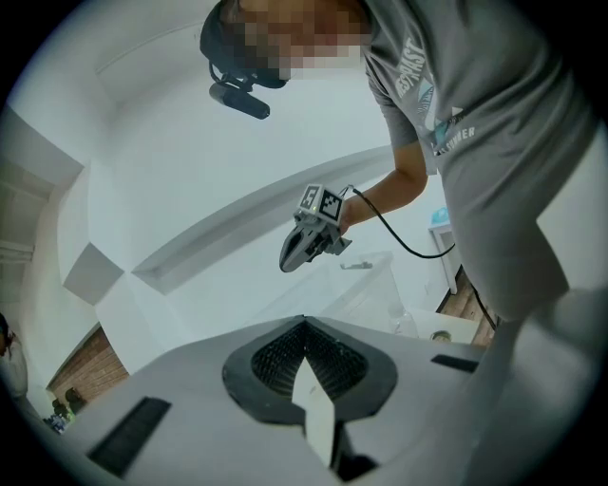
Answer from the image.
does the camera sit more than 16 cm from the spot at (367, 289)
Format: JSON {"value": true}
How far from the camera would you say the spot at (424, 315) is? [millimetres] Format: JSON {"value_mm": 843}
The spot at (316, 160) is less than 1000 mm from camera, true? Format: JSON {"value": true}
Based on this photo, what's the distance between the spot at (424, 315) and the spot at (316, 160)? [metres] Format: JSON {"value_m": 1.290}
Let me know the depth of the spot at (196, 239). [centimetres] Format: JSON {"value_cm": 61.4}
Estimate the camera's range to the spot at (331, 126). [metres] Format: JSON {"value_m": 0.641}
